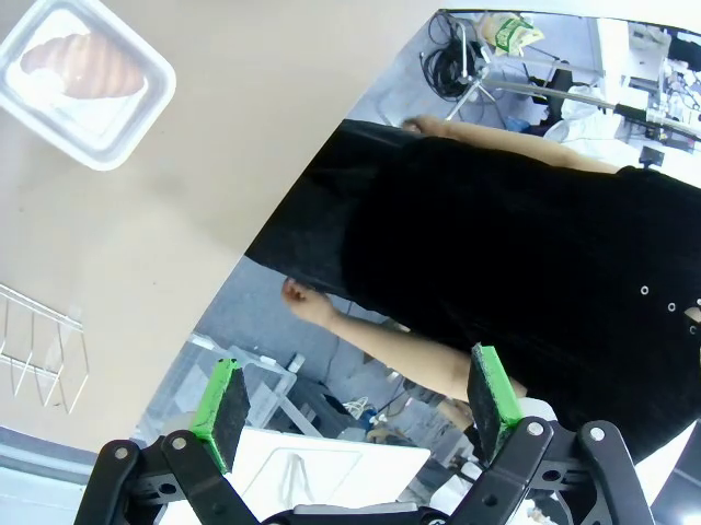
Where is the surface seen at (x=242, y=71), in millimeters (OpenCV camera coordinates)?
(-139, -256, 455)

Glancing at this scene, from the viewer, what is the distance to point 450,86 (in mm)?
1980

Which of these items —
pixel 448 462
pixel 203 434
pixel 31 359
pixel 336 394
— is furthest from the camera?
pixel 448 462

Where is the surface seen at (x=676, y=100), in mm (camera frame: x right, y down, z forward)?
(1842, -970, 1556)

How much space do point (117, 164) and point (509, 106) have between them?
2.70 metres

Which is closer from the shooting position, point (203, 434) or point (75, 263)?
point (203, 434)

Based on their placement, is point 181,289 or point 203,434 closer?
point 203,434

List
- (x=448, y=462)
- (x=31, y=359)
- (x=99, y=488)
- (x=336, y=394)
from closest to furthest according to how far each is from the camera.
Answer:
(x=99, y=488)
(x=31, y=359)
(x=336, y=394)
(x=448, y=462)

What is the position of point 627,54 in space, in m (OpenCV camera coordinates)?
(1.395, -1.099, 1.450)

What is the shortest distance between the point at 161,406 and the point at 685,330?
181.5 cm

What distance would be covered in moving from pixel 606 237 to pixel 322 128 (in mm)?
427

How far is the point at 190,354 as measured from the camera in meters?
1.60

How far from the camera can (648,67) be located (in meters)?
1.64

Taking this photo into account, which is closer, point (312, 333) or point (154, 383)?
point (154, 383)

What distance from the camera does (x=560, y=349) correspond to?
1.412 feet

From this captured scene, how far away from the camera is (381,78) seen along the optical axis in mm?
1701

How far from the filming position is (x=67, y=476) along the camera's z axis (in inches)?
53.19

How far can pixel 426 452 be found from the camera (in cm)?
153.2

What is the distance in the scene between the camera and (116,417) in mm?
508

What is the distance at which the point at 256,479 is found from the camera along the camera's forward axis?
32.08 inches

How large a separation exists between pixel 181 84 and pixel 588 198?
0.53 meters

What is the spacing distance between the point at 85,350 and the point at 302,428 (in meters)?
1.62

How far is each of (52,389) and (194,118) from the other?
412mm
